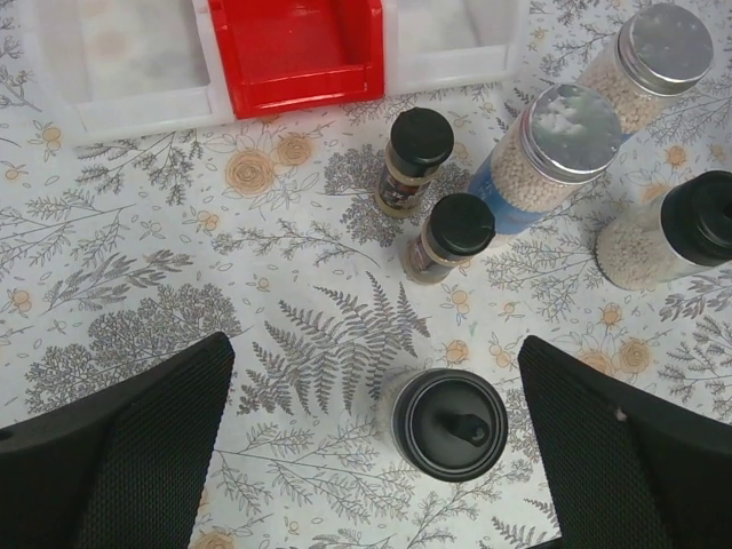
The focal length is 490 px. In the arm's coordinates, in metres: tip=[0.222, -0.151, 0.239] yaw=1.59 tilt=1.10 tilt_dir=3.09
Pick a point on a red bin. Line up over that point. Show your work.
Red bin: at (297, 50)
Where the gripper would land: (342, 372)
Gap right in the picture: about -0.045 m
Gap up in the picture: about 0.275 m
Picture right, in the arm's axes = (cos(yaw), sin(yaw)) = (cos(1.59), sin(1.59)) = (-0.019, 1.000)
Picture up, in the arm's axes = (-sin(yaw), cos(yaw)) = (-1.000, -0.019)
Move = gap right * picture right + gap up * picture up = -0.045 * (-0.019, 1.000) + 0.275 * (-1.000, -0.019) = (-0.274, -0.050) m
Goal = tip + move = (0.222, -0.151) + (-0.274, -0.050) = (-0.052, -0.201) m
Length of the move = sqrt((-0.274)^2 + (-0.050)^2) = 0.279 m
Lined up before moving (within 0.02 m)? 0.279 >= 0.02, so no
